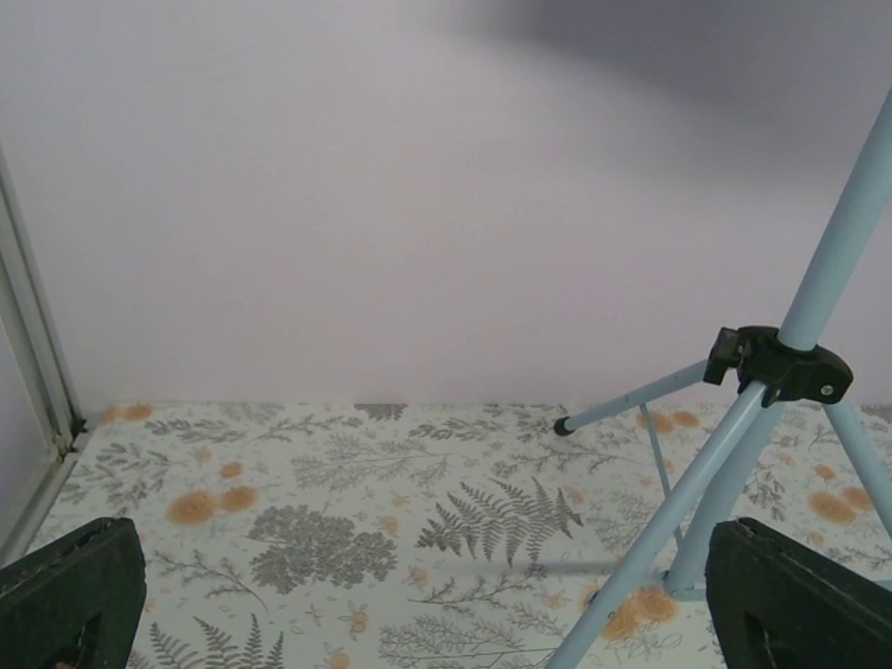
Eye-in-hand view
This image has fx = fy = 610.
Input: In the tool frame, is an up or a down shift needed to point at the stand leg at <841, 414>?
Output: down
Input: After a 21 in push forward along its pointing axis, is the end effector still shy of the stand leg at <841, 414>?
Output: No
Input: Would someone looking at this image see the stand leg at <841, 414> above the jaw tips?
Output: Yes
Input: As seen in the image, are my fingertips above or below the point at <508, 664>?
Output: Above
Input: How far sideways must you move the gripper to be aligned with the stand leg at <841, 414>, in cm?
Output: 23.7 to the right
